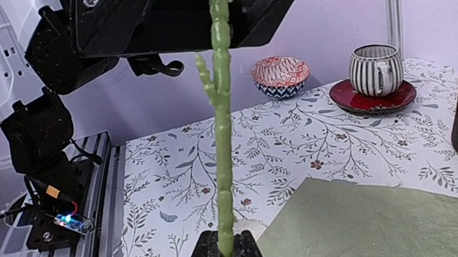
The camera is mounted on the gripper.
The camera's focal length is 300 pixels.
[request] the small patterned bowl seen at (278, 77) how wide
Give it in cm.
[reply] ~10.7 centimetres.
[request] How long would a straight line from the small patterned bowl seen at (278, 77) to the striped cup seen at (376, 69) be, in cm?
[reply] ~20.2 centimetres.
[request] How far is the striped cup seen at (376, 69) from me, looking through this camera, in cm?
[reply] ~44.2 centimetres.
